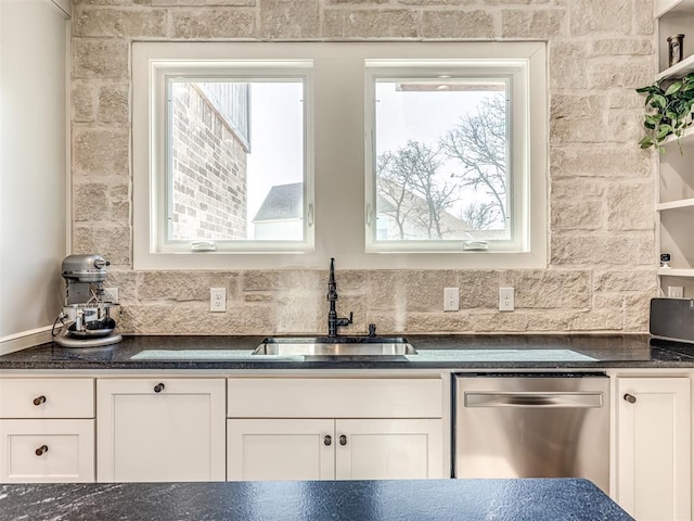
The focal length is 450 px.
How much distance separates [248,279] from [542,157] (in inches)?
65.5

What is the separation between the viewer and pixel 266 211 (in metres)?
2.45

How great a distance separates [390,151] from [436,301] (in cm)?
84

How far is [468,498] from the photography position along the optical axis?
720 mm

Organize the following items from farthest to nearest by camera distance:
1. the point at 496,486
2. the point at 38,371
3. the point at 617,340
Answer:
the point at 617,340, the point at 38,371, the point at 496,486

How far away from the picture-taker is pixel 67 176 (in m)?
2.32

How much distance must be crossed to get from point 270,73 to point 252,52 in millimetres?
136

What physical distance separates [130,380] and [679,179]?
2.77m

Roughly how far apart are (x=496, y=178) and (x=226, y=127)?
4.91 ft

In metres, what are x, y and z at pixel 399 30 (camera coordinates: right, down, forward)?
(0.27, -1.19, 2.33)

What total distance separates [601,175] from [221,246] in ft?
6.69

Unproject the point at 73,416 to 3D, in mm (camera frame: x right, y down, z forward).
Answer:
(-1055, 600, 1733)

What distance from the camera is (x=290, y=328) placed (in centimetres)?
233

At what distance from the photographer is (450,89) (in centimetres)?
245

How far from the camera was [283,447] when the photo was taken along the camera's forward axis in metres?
1.74

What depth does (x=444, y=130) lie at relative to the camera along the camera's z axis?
2.45m

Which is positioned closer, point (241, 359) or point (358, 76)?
point (241, 359)

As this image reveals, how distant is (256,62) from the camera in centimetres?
238

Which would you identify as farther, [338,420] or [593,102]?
[593,102]

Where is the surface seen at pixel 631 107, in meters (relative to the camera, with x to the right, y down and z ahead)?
(1.48, -0.79, 2.34)

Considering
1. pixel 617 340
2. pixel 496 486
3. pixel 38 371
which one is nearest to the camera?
pixel 496 486

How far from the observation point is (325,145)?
7.73 ft
